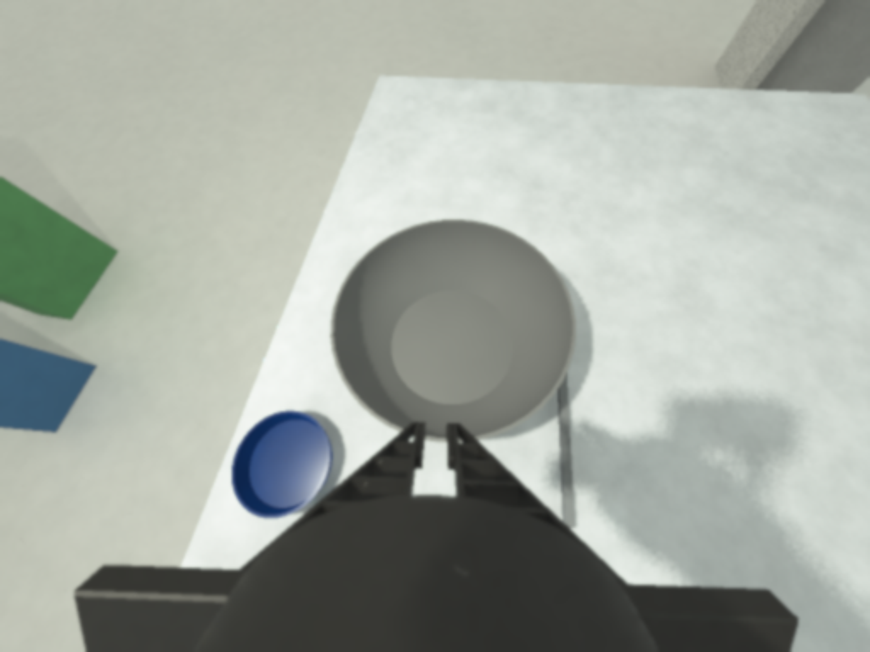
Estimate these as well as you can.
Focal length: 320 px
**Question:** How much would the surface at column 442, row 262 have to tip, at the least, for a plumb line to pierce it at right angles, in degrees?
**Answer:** 55

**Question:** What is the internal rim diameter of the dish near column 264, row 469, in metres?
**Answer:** 0.102

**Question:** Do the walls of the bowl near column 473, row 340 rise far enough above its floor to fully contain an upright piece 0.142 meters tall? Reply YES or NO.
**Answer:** NO.

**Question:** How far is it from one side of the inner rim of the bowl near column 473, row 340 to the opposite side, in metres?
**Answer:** 0.246

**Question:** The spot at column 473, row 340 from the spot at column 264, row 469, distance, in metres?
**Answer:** 0.286

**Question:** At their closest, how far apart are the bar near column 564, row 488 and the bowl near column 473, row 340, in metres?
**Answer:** 0.033

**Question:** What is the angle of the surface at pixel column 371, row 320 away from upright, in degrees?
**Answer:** 36

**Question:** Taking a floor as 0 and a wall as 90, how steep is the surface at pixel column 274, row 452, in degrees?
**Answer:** 0

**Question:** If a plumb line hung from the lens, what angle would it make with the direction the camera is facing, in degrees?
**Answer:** 24

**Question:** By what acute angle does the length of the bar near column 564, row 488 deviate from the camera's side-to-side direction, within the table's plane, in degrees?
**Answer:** 84

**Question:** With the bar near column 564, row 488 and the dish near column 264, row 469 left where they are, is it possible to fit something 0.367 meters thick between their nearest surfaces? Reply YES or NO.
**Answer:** NO.

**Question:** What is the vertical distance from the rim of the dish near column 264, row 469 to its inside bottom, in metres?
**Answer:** 0.021

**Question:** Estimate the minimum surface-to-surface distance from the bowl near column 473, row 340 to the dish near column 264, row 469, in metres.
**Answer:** 0.066

